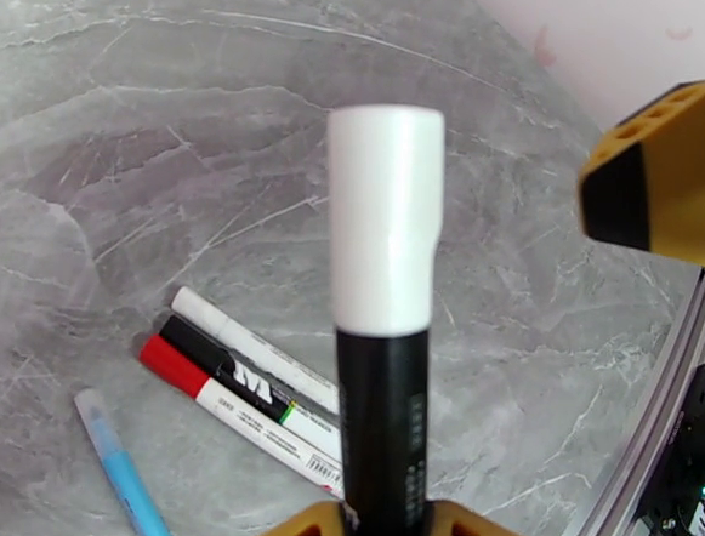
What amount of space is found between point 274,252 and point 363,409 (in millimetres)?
249

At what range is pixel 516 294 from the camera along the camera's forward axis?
1.224ft

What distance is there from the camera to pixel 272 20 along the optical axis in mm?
409

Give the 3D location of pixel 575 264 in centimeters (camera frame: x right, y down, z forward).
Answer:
(19.5, -0.3, 41.5)

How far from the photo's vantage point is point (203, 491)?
238mm

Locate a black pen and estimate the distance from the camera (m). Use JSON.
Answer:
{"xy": [384, 439], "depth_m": 0.072}

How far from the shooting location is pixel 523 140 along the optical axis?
1.524ft

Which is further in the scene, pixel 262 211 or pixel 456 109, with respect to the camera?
pixel 456 109

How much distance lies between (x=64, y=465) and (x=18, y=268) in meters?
0.12

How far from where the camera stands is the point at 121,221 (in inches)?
11.21

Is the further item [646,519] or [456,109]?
[456,109]

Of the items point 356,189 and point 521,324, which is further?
point 521,324

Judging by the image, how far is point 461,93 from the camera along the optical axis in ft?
1.51

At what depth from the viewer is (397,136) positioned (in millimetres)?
64

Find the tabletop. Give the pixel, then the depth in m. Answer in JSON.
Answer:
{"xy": [101, 135], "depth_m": 0.302}

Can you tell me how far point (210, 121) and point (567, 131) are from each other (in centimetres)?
37.7

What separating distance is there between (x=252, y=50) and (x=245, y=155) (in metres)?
0.11

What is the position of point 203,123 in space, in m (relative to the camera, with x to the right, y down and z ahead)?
(-0.106, -0.101, 0.336)

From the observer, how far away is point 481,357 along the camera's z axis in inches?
13.25
